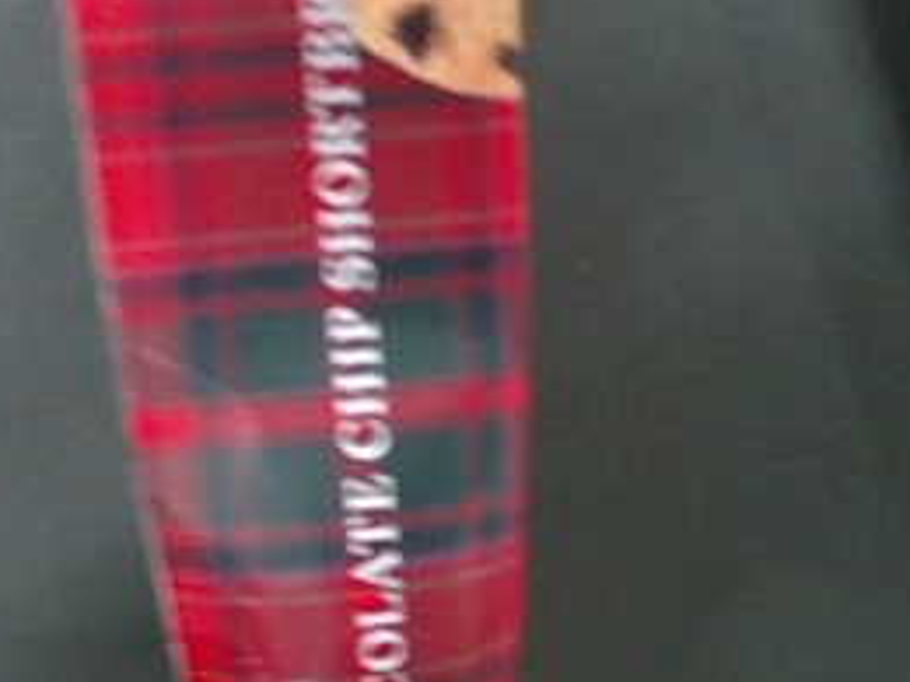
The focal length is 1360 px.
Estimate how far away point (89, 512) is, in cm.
21.0
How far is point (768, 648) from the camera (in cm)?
23.6
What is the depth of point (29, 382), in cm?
20.4
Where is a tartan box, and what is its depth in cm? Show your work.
Location: (330, 431)
Edge pixels: (140, 495), (527, 471)
Apparent size = √((527 − 140)² + (495 − 471)²) = 388 px
True size ≈ 3.5 cm
Distance = focal length × true size ÷ apparent size = 1360 × 3.5 ÷ 388 = 12.3 cm
